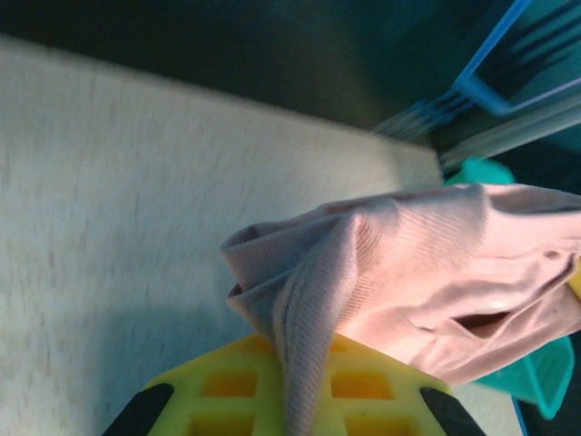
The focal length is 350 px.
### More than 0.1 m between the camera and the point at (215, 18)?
Yes

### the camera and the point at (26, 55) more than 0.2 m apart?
Yes

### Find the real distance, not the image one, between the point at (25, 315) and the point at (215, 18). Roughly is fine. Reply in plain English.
Best guess: 0.23 m.

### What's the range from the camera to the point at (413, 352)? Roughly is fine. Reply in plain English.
Approximately 0.14 m.

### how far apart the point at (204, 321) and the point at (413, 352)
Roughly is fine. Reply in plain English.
I get 0.18 m.

